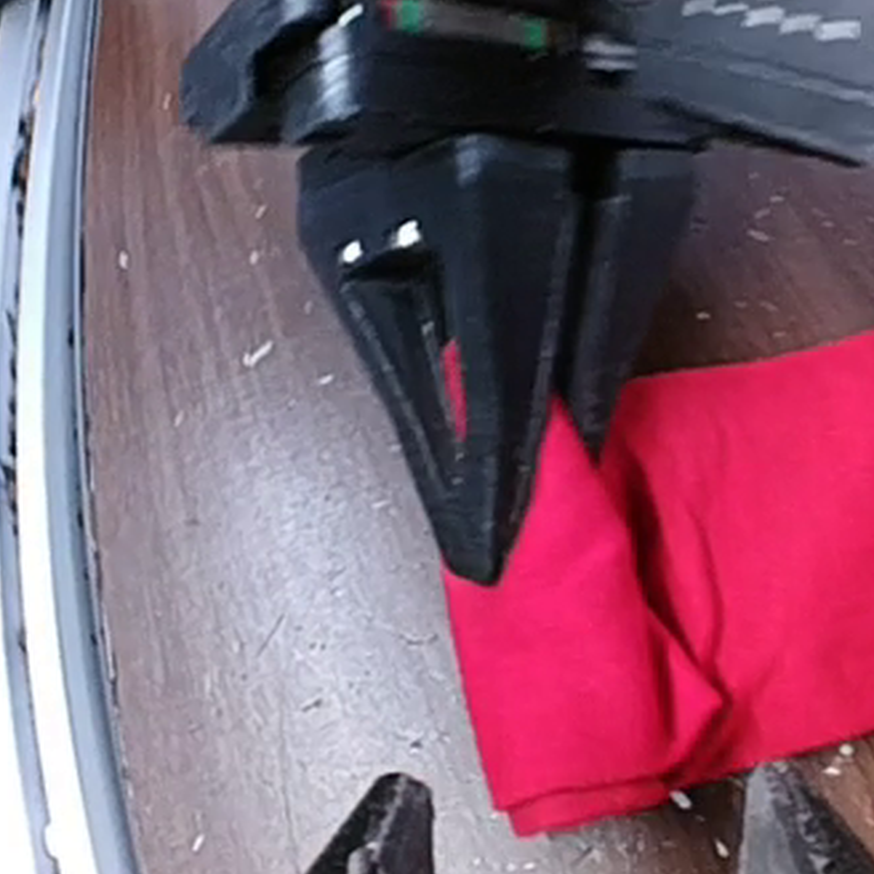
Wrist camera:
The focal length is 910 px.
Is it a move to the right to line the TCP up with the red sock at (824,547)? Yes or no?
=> Yes
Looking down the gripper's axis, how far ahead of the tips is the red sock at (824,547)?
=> About 7.1 cm
